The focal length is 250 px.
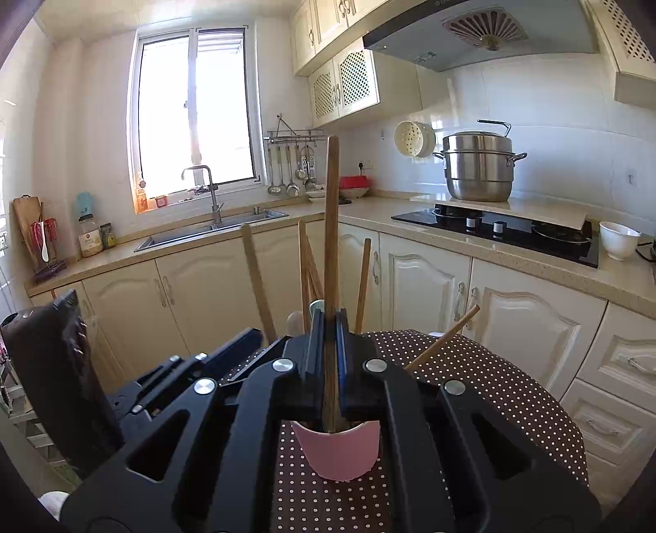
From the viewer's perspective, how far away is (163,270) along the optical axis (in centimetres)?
95.9

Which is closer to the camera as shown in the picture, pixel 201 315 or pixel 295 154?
pixel 201 315

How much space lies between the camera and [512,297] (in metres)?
0.52

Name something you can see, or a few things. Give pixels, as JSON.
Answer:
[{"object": "loose chopstick", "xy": [445, 338]}, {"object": "long wooden handle", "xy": [330, 230]}]

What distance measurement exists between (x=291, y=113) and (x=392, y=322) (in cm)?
155.1

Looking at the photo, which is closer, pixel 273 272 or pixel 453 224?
pixel 453 224

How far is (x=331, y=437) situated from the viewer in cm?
15.4

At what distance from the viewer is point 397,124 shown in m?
1.44

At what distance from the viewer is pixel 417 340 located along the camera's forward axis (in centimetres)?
40.8

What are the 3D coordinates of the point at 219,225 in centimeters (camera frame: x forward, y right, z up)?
(139.1, -64.9, 16.3)

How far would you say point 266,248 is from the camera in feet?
3.90

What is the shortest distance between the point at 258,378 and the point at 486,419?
71mm

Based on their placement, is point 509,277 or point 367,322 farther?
point 367,322

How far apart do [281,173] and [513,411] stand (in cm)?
178.5

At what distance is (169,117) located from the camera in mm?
1320

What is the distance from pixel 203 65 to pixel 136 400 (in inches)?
82.28

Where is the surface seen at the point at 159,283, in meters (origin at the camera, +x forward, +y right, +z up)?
(0.959, -0.773, -0.141)

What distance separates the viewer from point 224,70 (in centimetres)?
141.0
